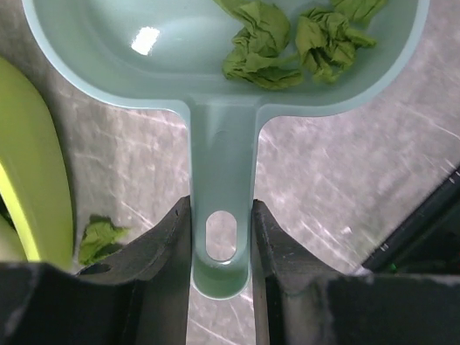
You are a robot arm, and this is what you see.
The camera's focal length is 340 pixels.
<question>If the thin teal handle at (224, 129) and the pale teal dustpan at (127, 25) swapped places, would the thin teal handle at (224, 129) end up farther right in the picture?</question>
<answer>no</answer>
<question>To slide the pale teal dustpan at (127, 25) away from the thin teal handle at (224, 129), which way should I push it, left or right, from the camera's view?</question>
<answer>left</answer>
